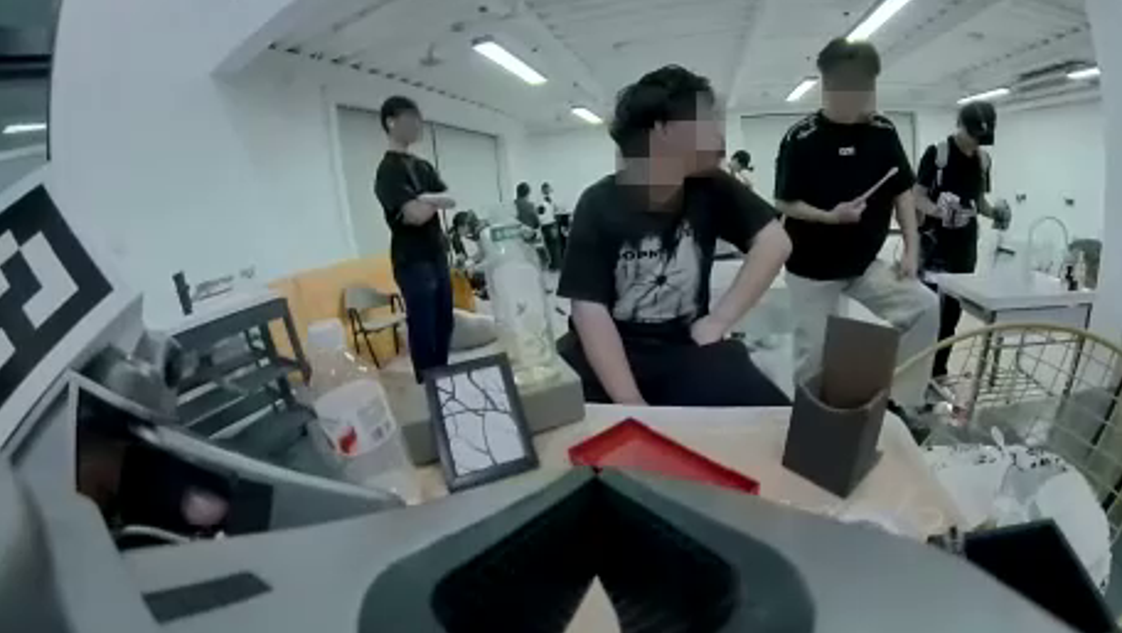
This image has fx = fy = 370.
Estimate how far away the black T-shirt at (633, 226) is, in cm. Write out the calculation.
True size: about 35.6 cm
Edges: (587, 193), (707, 279)
Size in pixels = sqrt((707 - 587)^2 + (279 - 193)^2) = 148 px
Distance from the camera = focal length * true size / size in pixels = 370 * 35.6 / 148 = 89.0 cm
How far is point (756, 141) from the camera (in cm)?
490.6
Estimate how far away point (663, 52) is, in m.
3.498
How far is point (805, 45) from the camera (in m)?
3.315
